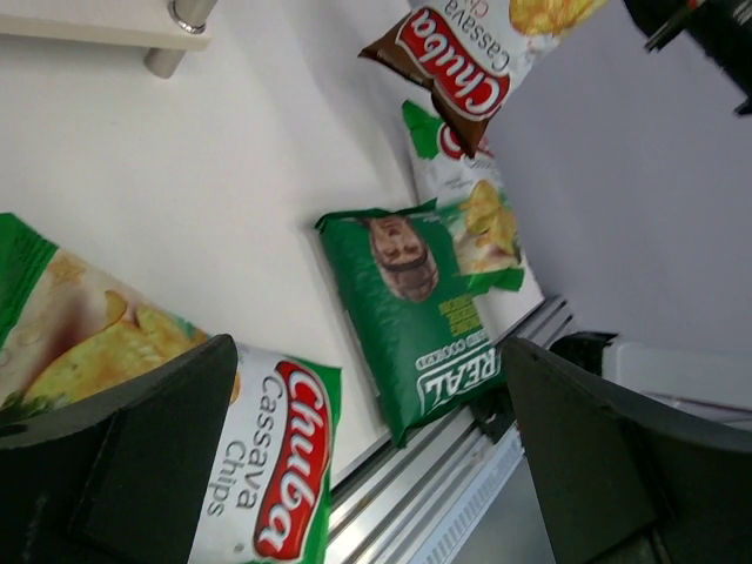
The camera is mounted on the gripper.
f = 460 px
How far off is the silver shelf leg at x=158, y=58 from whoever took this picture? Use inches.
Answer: 15.6 in, roughly.
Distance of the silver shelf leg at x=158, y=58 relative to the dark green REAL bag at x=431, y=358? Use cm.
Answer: Estimated: 37.4 cm.
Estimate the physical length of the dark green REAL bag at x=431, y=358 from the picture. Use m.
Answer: 0.231 m, roughly.
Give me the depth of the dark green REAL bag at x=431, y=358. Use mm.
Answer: I'd say 463 mm.
